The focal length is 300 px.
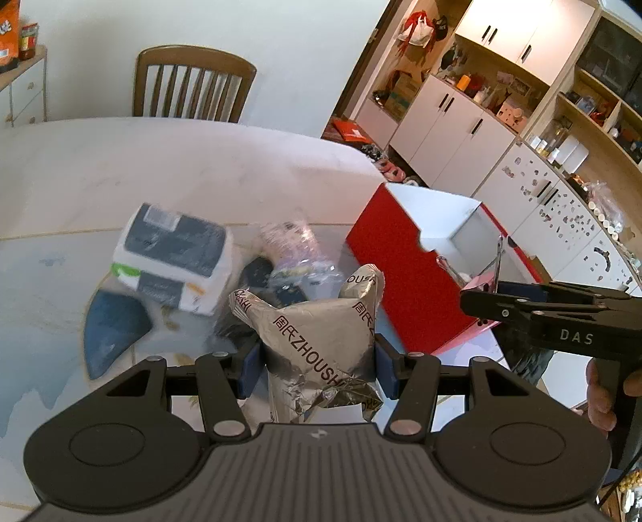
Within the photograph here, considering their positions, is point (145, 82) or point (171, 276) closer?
point (171, 276)

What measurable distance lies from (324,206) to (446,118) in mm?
2123

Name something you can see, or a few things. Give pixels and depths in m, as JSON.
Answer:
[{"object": "silver foil snack bag", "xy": [321, 337], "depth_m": 0.127}, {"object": "blue mat", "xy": [112, 329], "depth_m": 0.227}, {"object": "box", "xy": [401, 273], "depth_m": 0.350}]

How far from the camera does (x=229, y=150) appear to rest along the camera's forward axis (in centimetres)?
47.6

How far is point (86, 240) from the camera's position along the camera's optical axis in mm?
266

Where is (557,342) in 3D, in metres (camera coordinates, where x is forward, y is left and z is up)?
(0.120, -0.129, -0.040)

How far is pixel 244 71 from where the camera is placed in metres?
0.882

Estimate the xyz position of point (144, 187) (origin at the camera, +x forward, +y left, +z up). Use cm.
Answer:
(35.0, 23.6, 10.9)

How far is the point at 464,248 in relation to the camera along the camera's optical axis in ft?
1.815

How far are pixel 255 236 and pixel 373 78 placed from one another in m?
2.986

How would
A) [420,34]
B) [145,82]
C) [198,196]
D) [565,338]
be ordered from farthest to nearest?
[420,34] → [145,82] → [198,196] → [565,338]

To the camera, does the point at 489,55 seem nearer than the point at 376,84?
Yes

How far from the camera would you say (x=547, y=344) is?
124 mm

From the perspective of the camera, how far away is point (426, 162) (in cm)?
224.3

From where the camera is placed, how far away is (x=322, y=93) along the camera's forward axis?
1.187 meters

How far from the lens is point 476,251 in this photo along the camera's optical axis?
530 mm

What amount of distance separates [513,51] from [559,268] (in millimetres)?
1539

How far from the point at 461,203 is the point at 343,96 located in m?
2.904
